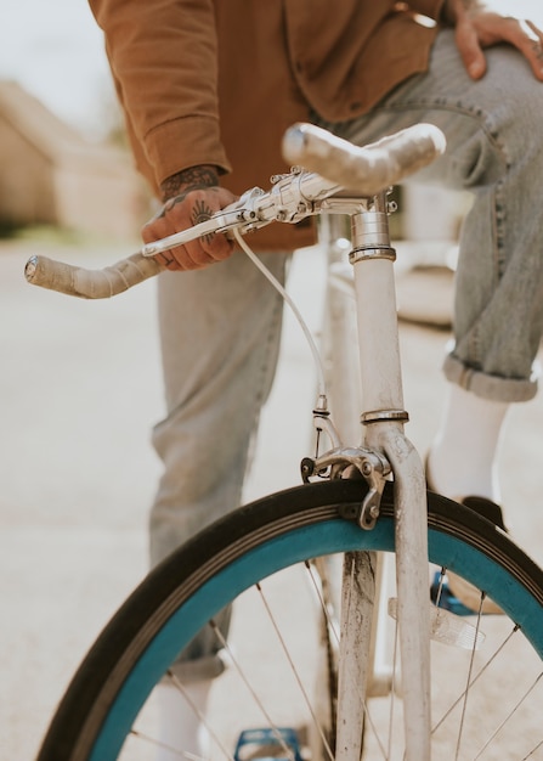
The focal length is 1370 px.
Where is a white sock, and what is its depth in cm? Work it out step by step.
Pixel: (467, 446)
Edge pixels: (461, 499), (474, 394)
Apparent size = √((474 − 461)² + (499 − 394)²) = 106 px
True size ≈ 13.1 cm
Distance = focal length × true size / apparent size = 1370 × 13.1 / 106 = 169.3 cm
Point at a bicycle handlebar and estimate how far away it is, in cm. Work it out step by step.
Pixel: (269, 204)
Edge pixels: (35, 285), (440, 131)
Apparent size = √((440 − 35)² + (285 − 131)²) = 433 px
True size ≈ 39.3 cm
Distance = focal length × true size / apparent size = 1370 × 39.3 / 433 = 124.3 cm
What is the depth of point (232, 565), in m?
1.230
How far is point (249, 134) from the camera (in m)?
1.739
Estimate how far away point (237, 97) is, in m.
1.728
